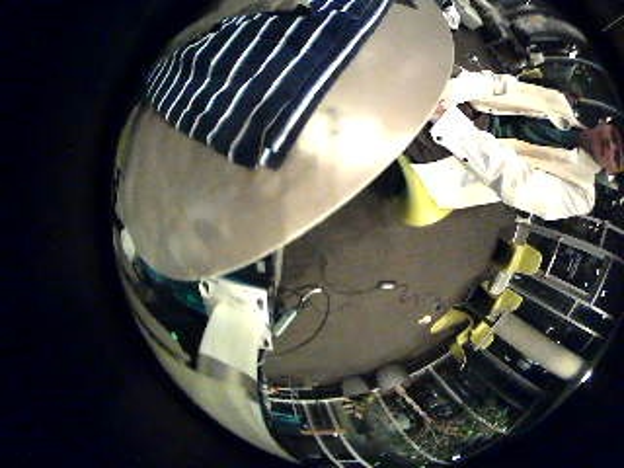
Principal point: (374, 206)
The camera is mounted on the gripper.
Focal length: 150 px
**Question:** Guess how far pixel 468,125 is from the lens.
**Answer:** 28.3 cm

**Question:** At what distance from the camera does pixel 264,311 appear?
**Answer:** 16.8 cm

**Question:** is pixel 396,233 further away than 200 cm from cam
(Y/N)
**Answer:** N

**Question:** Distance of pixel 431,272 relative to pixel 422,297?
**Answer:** 34.0 cm

